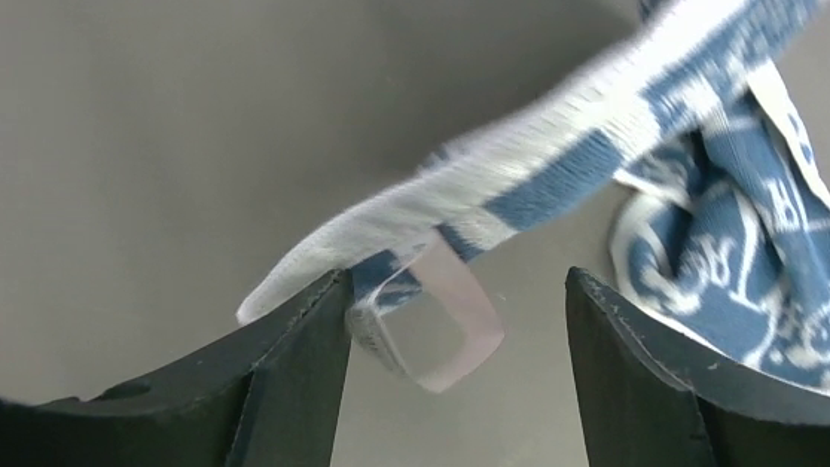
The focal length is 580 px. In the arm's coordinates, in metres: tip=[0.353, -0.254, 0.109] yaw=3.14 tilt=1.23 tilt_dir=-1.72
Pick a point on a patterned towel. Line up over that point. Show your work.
Patterned towel: pixel (744, 223)
Going straight down, the gripper lands at: (368, 328)
Offset right in the image ≈ 0.159 m
Offset up in the image ≈ 0.049 m
Image right, in the arm's axes = (cos(yaw), sin(yaw)) = (cos(3.14), sin(3.14)) = (-1.000, 0.002)
Image up, in the arm's axes = (-sin(yaw), cos(yaw)) = (-0.002, -1.000)
Move = offset right × image right + offset up × image up = 0.159 × (-1.000, 0.002) + 0.049 × (-0.002, -1.000) = (-0.159, -0.049) m
New position = tip + move = (0.353, -0.254) + (-0.159, -0.049) = (0.194, -0.303) m
Distance to move = √((-0.159)² + (-0.049)²) = 0.166 m
Lined up before moving (within 0.02 m)? 0.166 ≥ 0.02, so no
